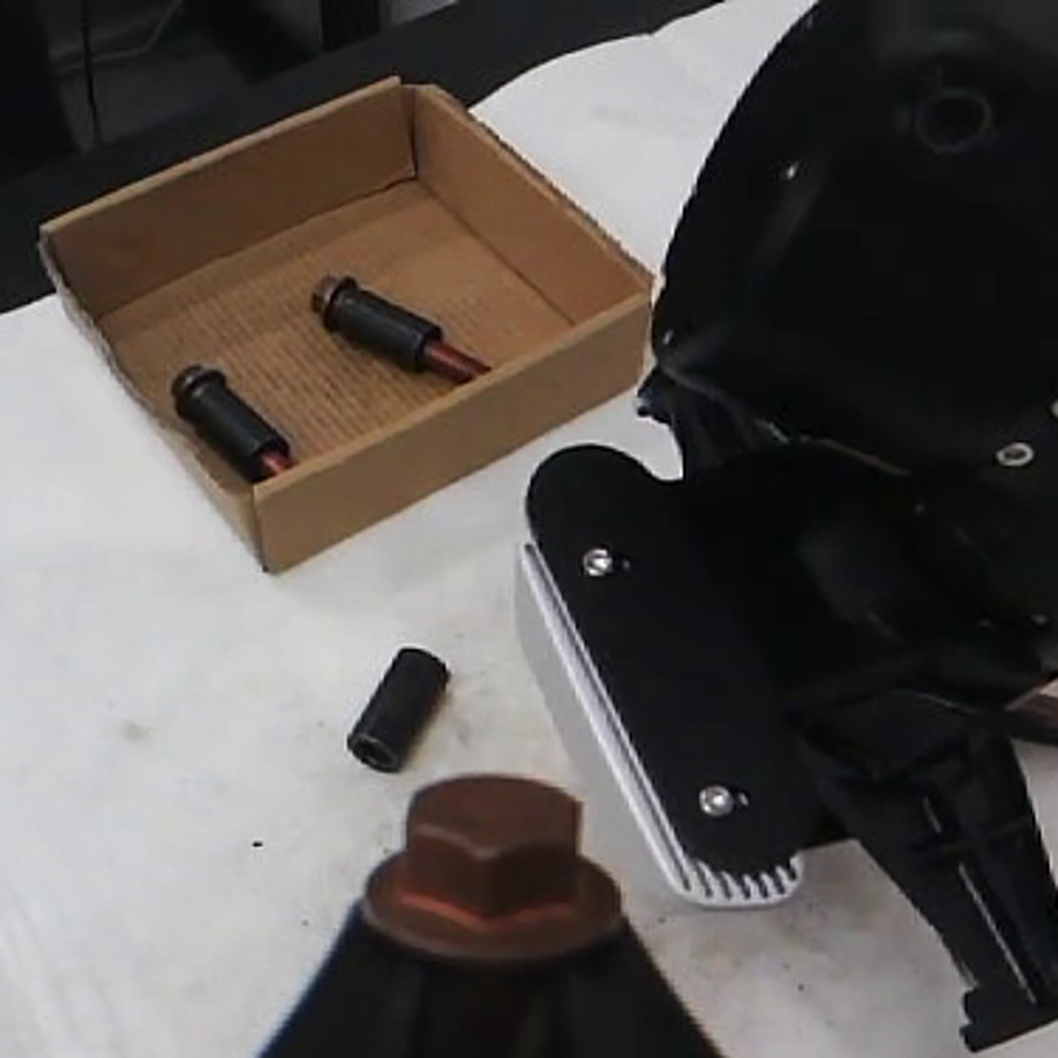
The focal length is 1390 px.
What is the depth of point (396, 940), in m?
0.105
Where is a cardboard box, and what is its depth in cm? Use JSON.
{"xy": [430, 455], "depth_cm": 44.4}
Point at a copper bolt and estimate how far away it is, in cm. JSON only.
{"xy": [489, 878], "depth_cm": 10.5}
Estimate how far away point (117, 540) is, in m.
0.453
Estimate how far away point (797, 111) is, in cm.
18.5
